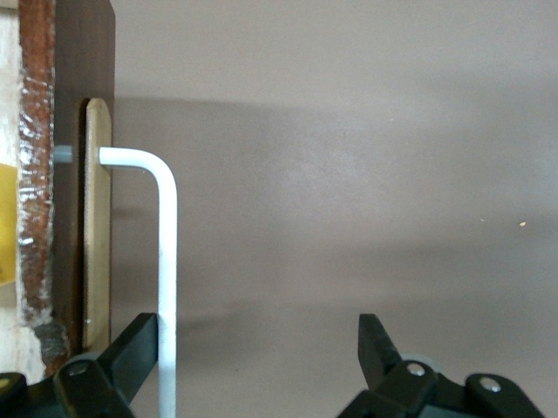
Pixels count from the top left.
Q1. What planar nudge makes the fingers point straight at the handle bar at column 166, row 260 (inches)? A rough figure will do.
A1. 1 to the left, 2 up

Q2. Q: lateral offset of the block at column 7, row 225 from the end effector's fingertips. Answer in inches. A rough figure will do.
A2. 4 to the left

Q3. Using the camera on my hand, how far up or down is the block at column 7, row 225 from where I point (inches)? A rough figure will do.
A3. 2 up

